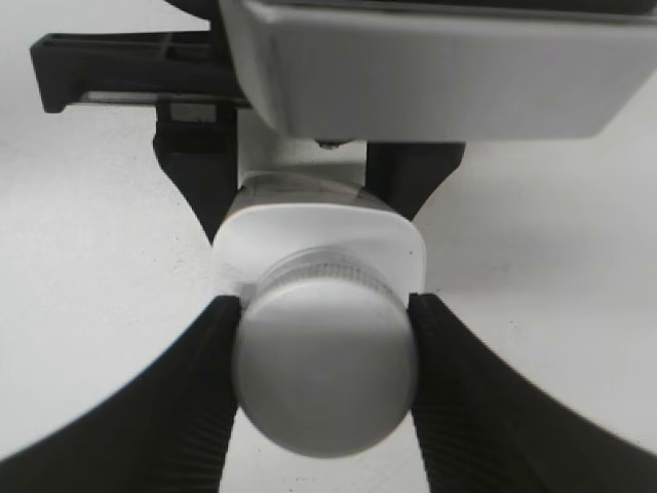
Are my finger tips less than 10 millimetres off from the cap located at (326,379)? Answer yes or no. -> no
